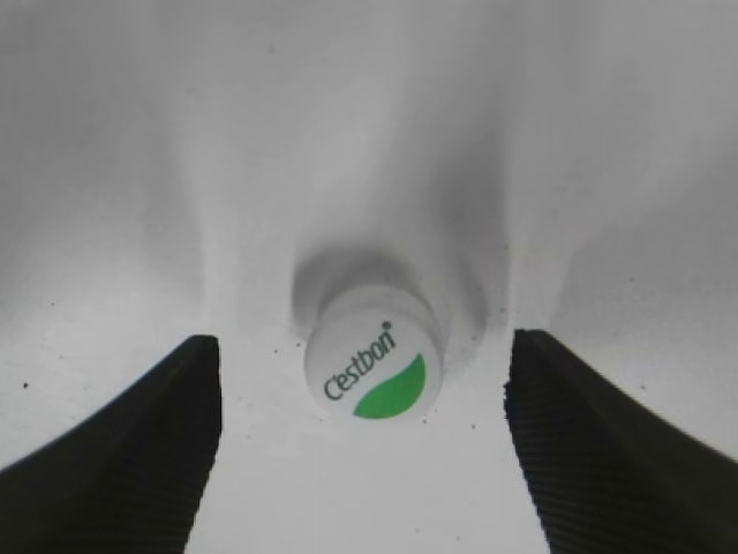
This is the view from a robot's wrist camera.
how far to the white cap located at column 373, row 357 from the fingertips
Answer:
0.7 cm
